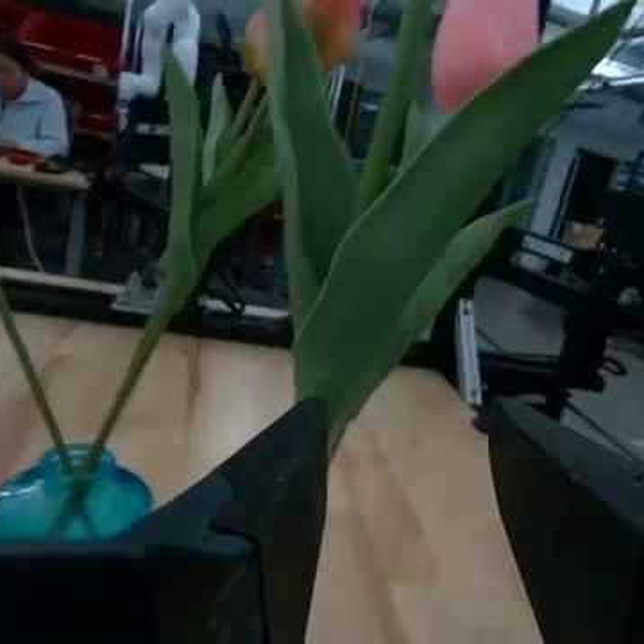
From the jaws, how far left or right is the teal vase?

Left: 16.0 centimetres.

From the jaws, how far left or right is the flower near (492,47)?

Right: 2.9 centimetres.

From the jaws, how far left or right is the broad leaf near (317,172)?

Left: 2.0 centimetres.

From the jaws, how far left or right is the stem near (378,167)?

Left: 0.7 centimetres.

Does the TCP fall short of the broad leaf near (317,172) after 8 centimetres along its heading? Return a boolean.

False

How deep is the stem near (378,167) relative to the fingertips, in the gripper's pointing direction?

3.1 centimetres.

How far forward of the tool tip is the flower near (492,47), along the tool axis?

9.7 centimetres.

